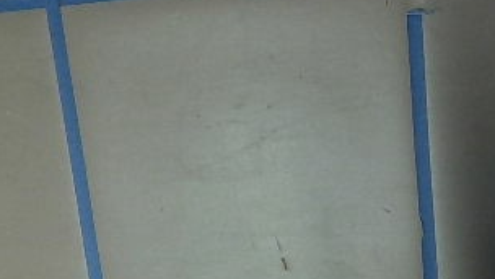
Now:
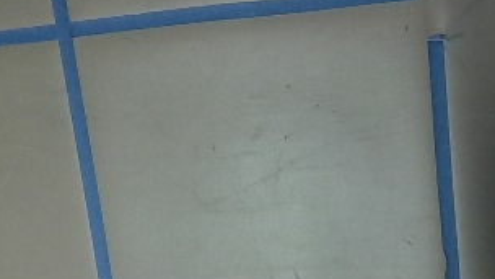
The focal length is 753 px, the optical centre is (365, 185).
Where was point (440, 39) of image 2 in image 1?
[419, 13]
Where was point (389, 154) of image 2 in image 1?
[369, 124]
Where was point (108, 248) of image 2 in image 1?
[93, 215]
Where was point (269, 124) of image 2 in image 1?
[253, 94]
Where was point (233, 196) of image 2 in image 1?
[217, 164]
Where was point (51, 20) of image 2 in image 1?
out of view
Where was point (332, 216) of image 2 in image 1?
[313, 184]
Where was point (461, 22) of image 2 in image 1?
out of view
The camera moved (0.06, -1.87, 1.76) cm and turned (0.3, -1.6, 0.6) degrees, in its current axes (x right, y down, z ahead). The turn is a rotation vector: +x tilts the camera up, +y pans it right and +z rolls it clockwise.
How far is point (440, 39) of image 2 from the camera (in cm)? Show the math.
In image 1: (419, 13)
Lens distortion: small
Corrected for the turn = (419, 13) rotated by (-0.3, 1.6, -0.6) degrees = (438, 16)
Parallax in y = 16 − 39 = -23 px
Pixels from centre = 16 − 185 = -169 px
Depth = (focal length × move down − pixels from centre × move ahead) ÷ parallax = (753 × (-1.87) − (-169) × 1.76) ÷ (-23) = (-1408.11 − (-297.44)) ÷ (-23) = -1110.67 ÷ (-23) = 48.3 cm
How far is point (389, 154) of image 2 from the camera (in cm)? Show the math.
In image 1: (369, 124)
Lens distortion: small
Corrected for the turn = (369, 124) rotated by (-0.3, 1.6, -0.6) degrees = (389, 128)
Parallax in y = 128 − 154 = -26 px
Pixels from centre = 128 − 185 = -57 px
Depth = (focal length × move down − pixels from centre × move ahead) ÷ parallax = (753 × (-1.87) − (-57) × 1.76) ÷ (-26) = (-1408.11 − (-100.32)) ÷ (-26) = -1307.79 ÷ (-26) = 50.3 cm
